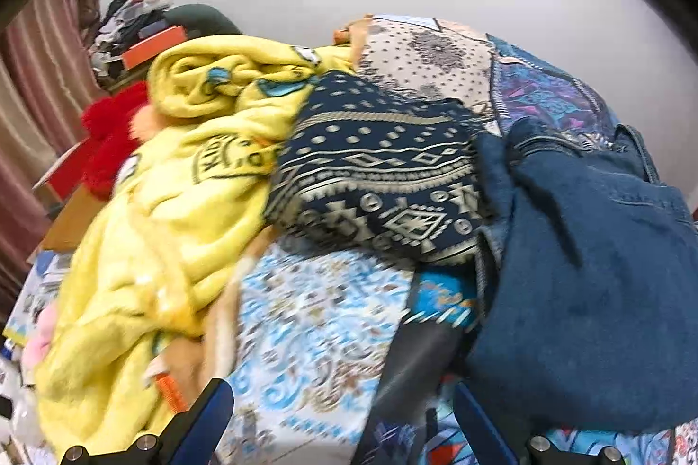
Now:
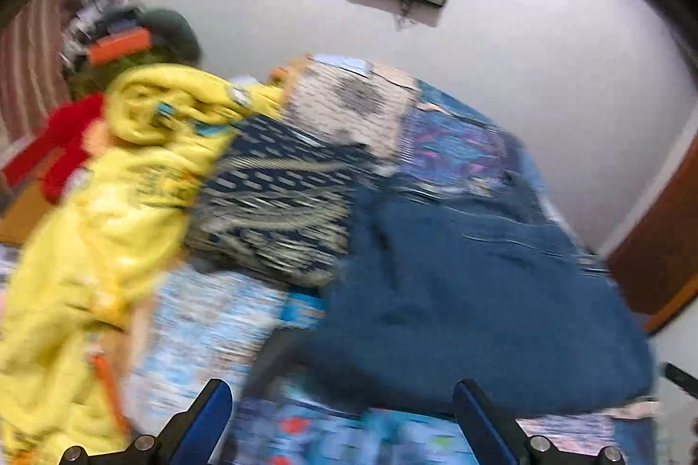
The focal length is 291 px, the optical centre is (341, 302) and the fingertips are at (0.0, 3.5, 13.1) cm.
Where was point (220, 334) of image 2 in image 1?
[334, 337]
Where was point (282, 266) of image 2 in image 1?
[409, 238]
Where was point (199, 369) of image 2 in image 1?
[308, 387]
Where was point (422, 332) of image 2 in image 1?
[605, 322]
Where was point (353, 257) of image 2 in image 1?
[503, 222]
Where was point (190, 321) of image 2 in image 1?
[290, 322]
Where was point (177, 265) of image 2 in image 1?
[264, 247]
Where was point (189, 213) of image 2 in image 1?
[272, 181]
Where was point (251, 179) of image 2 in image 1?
[347, 134]
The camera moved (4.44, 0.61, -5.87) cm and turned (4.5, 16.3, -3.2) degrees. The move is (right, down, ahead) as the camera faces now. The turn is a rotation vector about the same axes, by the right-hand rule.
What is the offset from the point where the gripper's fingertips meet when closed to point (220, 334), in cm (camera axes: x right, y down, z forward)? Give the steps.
Match in image 1: (334, 337)
Lens distortion: too large to triangulate
Depth by eye ≈ 22.2 cm
Right of the camera ≈ -9.9 cm
Down from the camera ≈ 2.6 cm
Offset = (right, down, depth) − fingertips = (-9.9, 2.6, 22.2) − (0.0, 3.5, 13.1) = (-9.9, -0.9, 9.1) cm
Is that point where the fingertips would close? no
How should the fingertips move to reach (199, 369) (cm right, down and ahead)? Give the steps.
Match in image 1: (308, 387)
Lens distortion: too large to triangulate
Depth by eye ≈ 20.1 cm
Right of the camera ≈ -11.0 cm
Down from the camera ≈ 5.1 cm
Offset = (right, down, depth) − fingertips = (-11.0, 5.1, 20.1) − (0.0, 3.5, 13.1) = (-11.0, 1.6, 7.0) cm
Is that point where the fingertips would close? no
